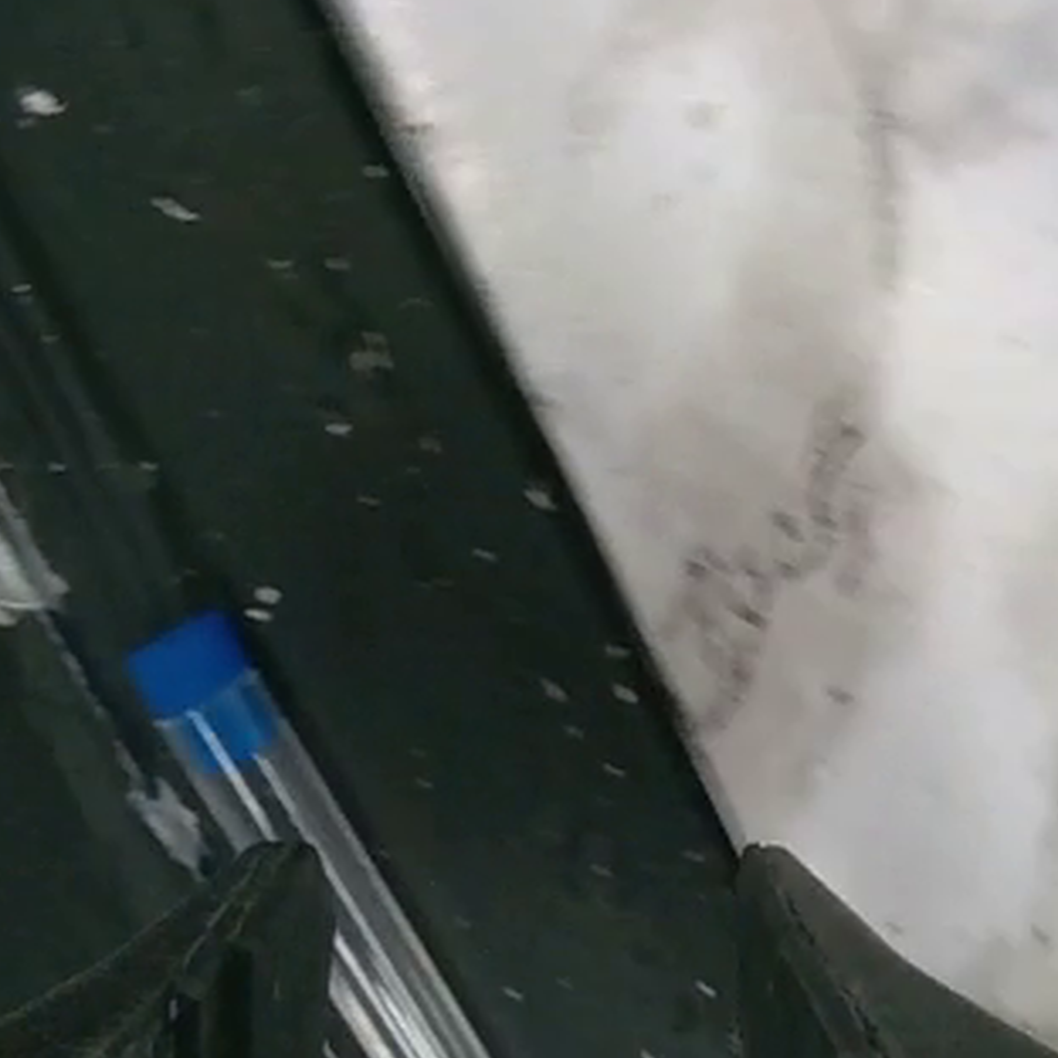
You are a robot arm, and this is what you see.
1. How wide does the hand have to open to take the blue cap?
The width of the blue cap is 0.5 in.
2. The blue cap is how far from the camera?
From the viewpoint of this photo, the blue cap is 6.8 in away.
